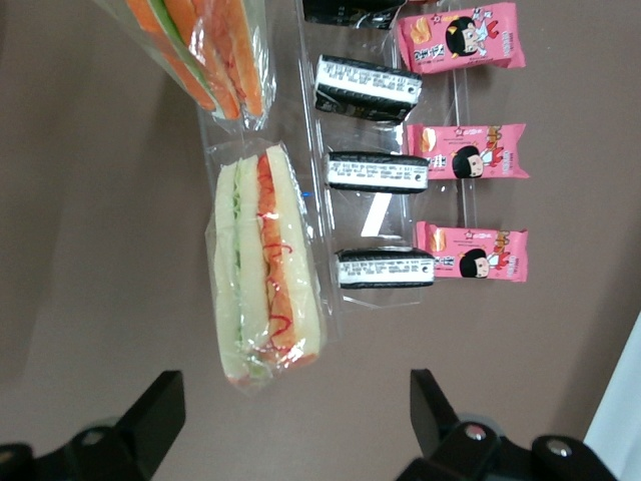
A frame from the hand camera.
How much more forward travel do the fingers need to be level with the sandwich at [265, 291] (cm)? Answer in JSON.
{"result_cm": 4.2}
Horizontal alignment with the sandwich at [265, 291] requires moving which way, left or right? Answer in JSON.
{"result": "left"}
